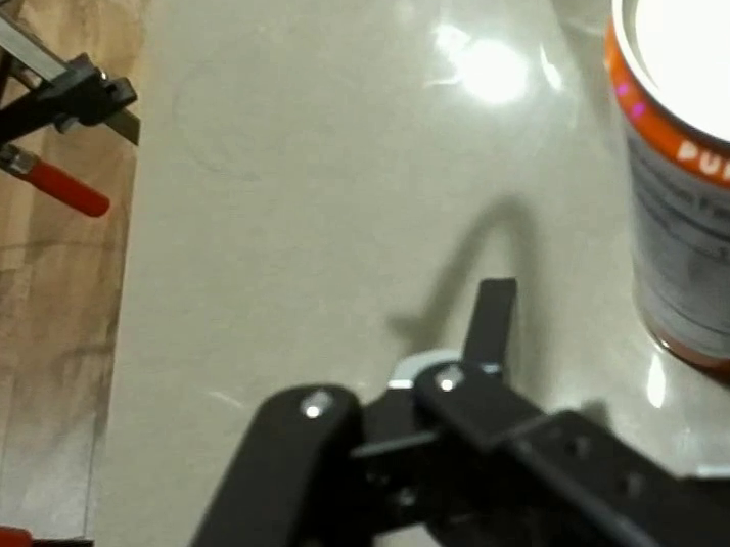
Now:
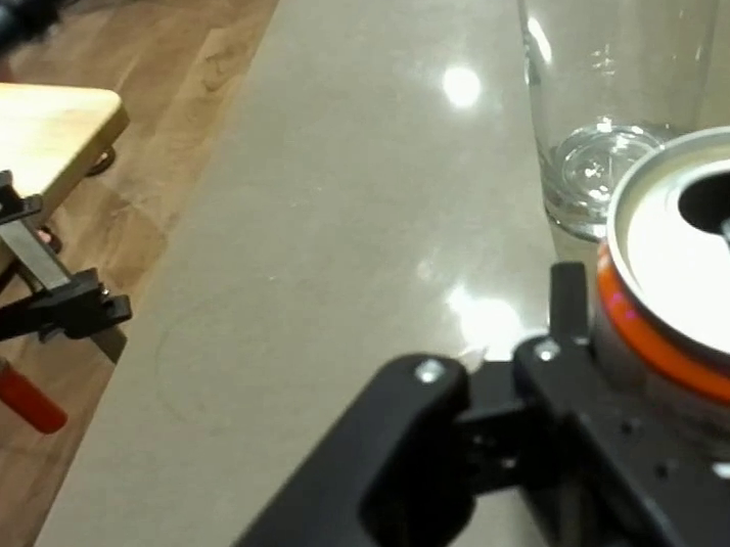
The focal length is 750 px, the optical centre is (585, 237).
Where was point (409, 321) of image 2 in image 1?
[403, 53]
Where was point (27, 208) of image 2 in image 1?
out of view
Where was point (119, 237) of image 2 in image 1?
[96, 28]
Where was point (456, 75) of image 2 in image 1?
out of view
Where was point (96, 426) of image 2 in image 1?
[140, 186]
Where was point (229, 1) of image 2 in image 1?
out of view
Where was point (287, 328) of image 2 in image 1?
[289, 76]
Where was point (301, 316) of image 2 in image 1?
[298, 62]
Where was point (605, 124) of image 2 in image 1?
out of view
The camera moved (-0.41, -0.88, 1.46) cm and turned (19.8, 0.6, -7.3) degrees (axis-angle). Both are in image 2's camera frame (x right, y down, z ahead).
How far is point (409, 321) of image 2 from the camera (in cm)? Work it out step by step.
Match in image 1: (403, 53)
Lens distortion: small
With the camera's turn undone = (403, 53) rotated by (-19.8, -0.6, 7.3) degrees = (408, 294)
Shift in y = 294 - 321 = -27 px
Pixels from centre = 294 - 237 = 57 px
Depth = (focal length · move down - pixels from centre · move ahead) / shift = (750 · (-0.88) - 57 · 1.46) / (-27) = (-660 - 83.22) / (-27) = -743.22 / (-27) = 27.5 cm
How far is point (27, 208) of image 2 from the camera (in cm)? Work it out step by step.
Match in image 1: out of view, so can't triangulate
Estimated depth ≈ 46.0 cm
